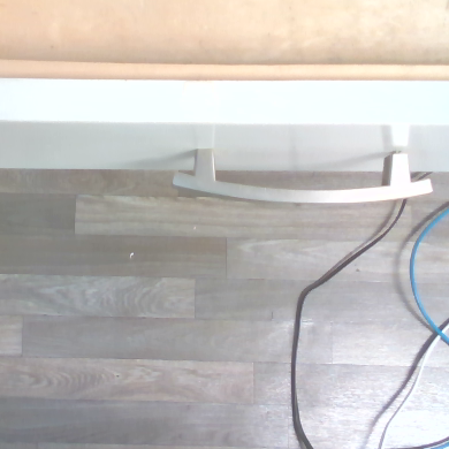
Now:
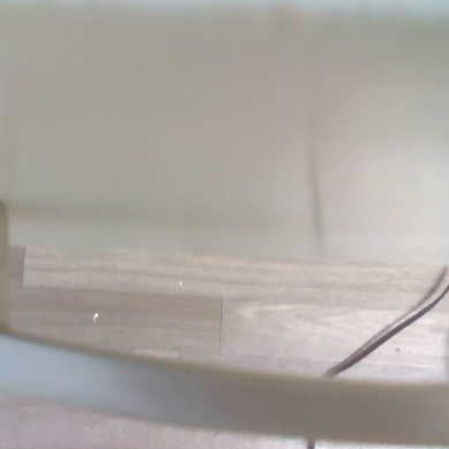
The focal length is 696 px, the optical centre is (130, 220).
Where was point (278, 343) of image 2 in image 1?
[269, 269]
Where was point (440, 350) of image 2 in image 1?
[389, 269]
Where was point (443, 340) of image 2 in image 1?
[391, 261]
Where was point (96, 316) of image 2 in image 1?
[132, 254]
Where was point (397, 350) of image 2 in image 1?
[357, 270]
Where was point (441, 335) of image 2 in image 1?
[390, 258]
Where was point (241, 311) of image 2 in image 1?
[241, 246]
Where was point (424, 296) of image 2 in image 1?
[376, 230]
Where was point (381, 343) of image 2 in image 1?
[345, 266]
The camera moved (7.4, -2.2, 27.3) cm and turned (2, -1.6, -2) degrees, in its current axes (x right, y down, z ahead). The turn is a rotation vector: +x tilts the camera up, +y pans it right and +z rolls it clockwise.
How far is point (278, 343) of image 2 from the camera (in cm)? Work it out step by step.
In image 1: (269, 269)
Lens distortion: small
With the camera's turn undone = (269, 269) rotated by (-2, 1.6, 2) degrees = (288, 299)
Parallax in y = 299 - 343 = -44 px
Pixels from centre = 299 - 220 = 79 px
Depth = (focal length * move down - pixels from centre * move ahead) / parallax = (696 * (-2.2) - 79 * 27.3) / (-44) = (-1531.2 - 2156.7) / (-44) = -3687.9 / (-44) = 83.8 cm
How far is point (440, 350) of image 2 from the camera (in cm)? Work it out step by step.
In image 1: (389, 269)
Lens distortion: small
With the camera's turn undone = (389, 269) rotated by (-2, 1.6, 2) degrees = (410, 304)
Parallax in y = 304 - 350 = -46 px
Pixels from centre = 304 - 220 = 84 px
Depth = (focal length * move down - pixels from centre * move ahead) / parallax = (696 * (-2.2) - 84 * 27.3) / (-46) = (-1531.2 - 2293.2) / (-46) = -3824.4 / (-46) = 83.1 cm
